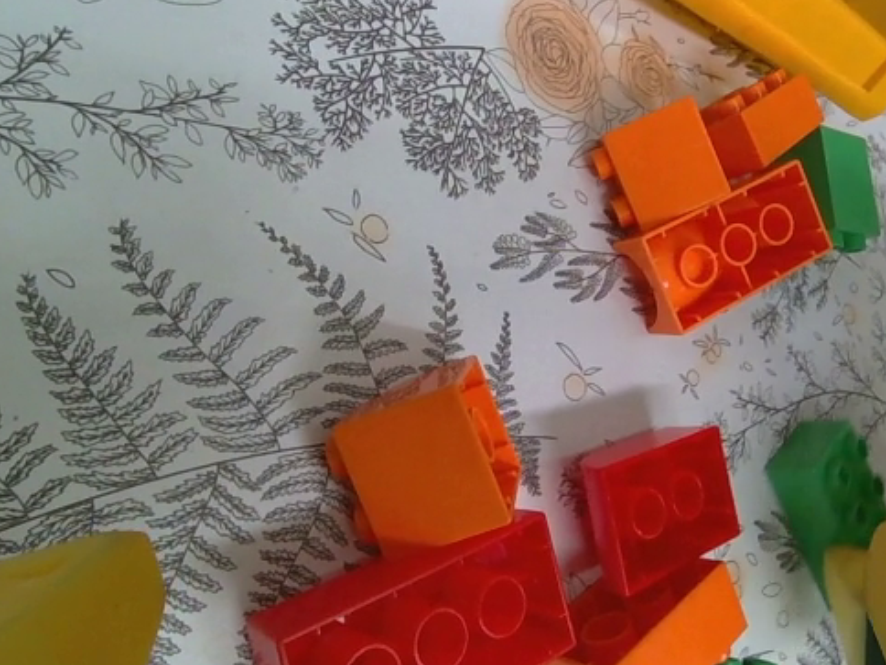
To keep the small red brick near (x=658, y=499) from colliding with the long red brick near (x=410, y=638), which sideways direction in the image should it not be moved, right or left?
Left.

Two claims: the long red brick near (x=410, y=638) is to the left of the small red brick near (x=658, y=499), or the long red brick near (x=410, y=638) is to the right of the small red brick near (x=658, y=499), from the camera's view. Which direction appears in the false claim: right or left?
Right.

